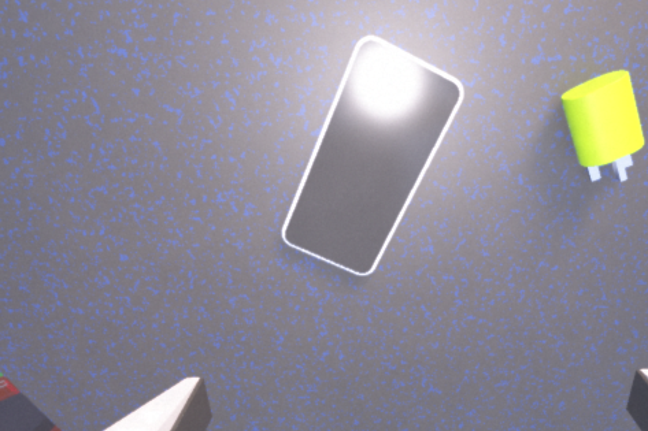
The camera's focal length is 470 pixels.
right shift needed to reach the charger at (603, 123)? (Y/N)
Y
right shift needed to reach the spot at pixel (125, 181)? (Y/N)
N
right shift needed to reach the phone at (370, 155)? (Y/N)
N
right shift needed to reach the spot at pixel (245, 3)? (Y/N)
N
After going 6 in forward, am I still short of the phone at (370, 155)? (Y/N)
Y
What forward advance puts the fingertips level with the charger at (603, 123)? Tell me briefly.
Looking down the gripper's axis, the fingertips are behind the charger at (603, 123) by 8.1 in.
